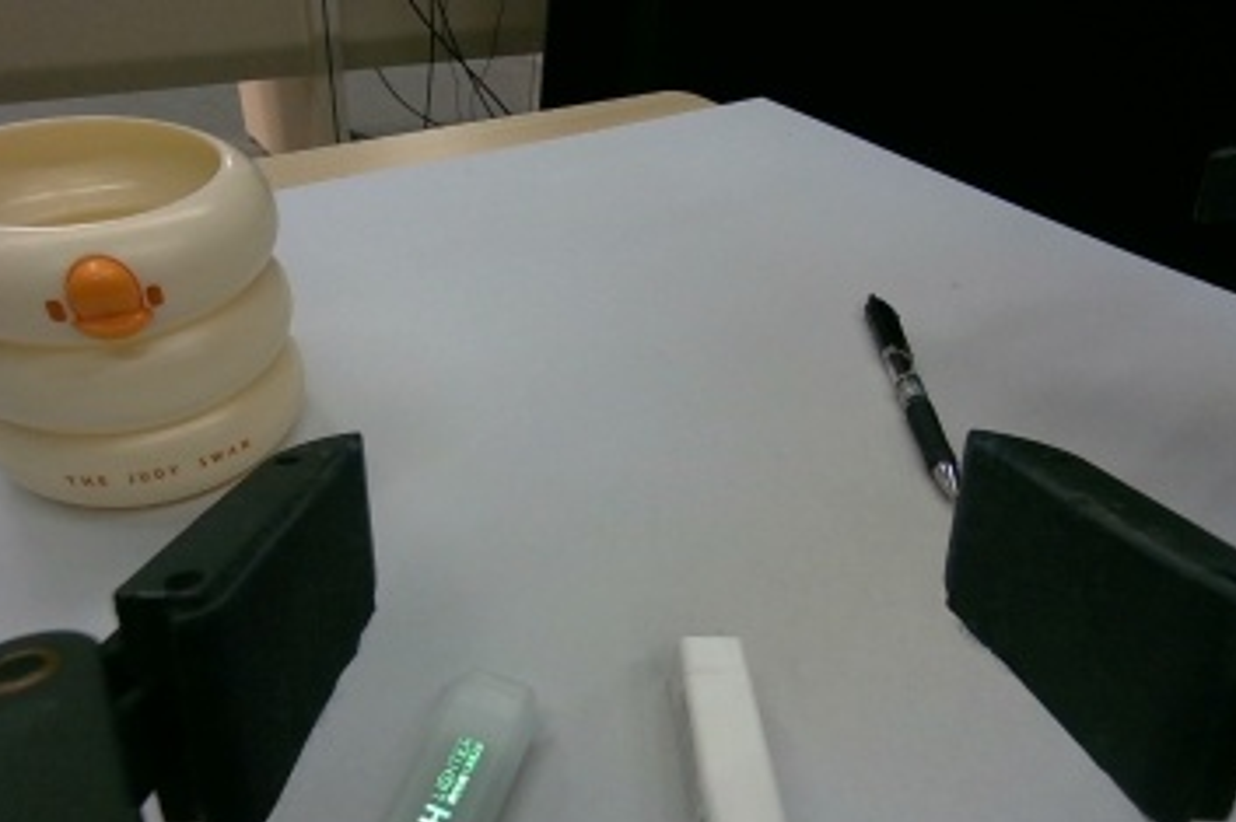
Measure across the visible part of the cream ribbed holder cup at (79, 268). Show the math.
Actual span ~ 12.5 cm
Edges: (53, 120), (122, 506)
Span in the image = sqrt((122 - 53)**2 + (506 - 120)**2) = 392 px
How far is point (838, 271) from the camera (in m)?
0.447
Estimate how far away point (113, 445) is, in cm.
22.8
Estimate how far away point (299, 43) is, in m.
1.621
